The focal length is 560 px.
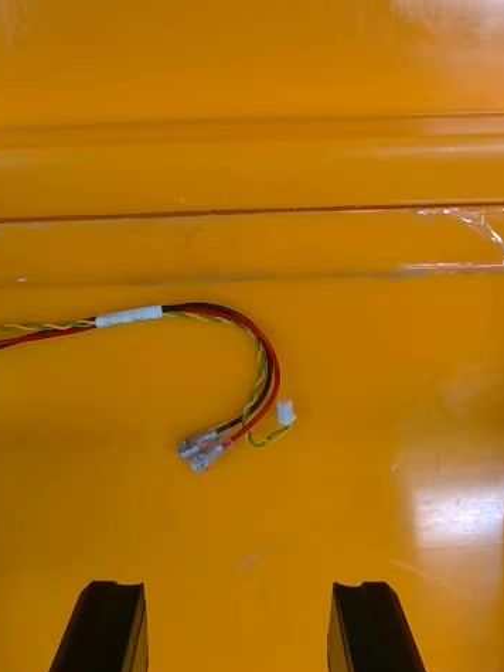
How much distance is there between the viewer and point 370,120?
18.0 centimetres

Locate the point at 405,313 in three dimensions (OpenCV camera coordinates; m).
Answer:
(0.056, -0.008, 0.205)

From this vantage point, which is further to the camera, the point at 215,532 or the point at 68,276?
the point at 215,532

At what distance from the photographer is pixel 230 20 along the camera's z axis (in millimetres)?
169

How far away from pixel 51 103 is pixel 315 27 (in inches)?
3.39

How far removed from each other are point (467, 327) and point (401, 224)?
9.3 centimetres

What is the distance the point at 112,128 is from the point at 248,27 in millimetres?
53

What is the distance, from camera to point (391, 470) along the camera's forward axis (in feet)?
0.747

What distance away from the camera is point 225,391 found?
0.696 ft

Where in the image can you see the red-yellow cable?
(272, 355)

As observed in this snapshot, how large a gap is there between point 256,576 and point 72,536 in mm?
80

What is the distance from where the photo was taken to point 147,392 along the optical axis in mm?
211

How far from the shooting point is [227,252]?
5.13 inches

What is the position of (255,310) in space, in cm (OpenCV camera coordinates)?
(0.1, -0.9, 20.2)

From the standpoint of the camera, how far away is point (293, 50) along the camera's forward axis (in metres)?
0.173

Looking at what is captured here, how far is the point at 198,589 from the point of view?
0.801ft

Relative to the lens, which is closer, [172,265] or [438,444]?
[172,265]
